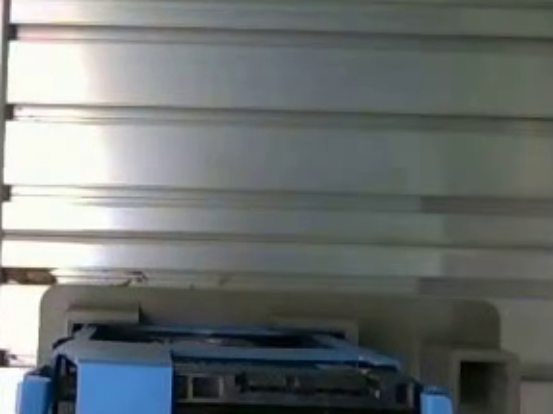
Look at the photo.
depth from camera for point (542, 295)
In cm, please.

39.3 centimetres

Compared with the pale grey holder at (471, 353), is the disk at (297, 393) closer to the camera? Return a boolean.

true

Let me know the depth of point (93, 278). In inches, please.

14.2 inches

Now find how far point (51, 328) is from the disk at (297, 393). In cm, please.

17.1 centimetres

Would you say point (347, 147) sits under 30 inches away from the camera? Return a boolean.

true

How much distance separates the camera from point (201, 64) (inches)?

14.7 inches

